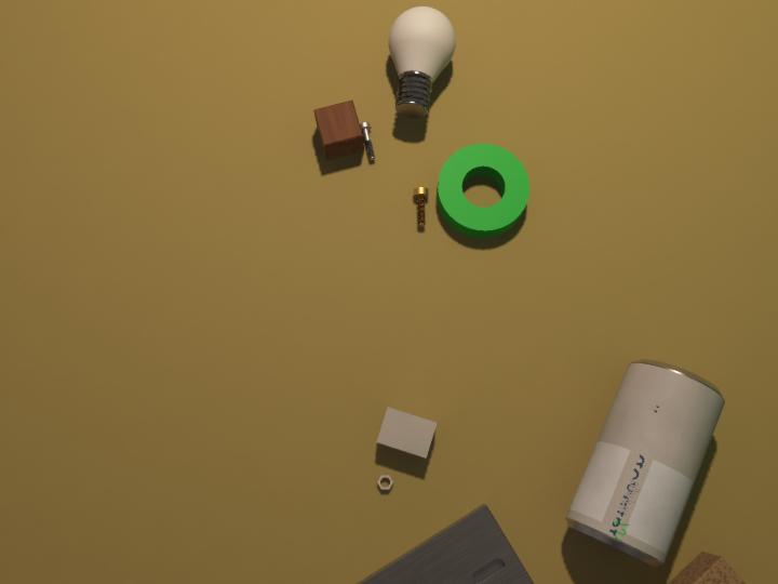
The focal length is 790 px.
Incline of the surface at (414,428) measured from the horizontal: 0°
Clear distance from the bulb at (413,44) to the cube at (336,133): 2.9 centimeters
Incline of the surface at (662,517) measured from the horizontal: 26°
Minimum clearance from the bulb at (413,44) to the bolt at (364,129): 2.5 centimeters
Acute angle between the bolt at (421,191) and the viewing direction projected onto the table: 1°
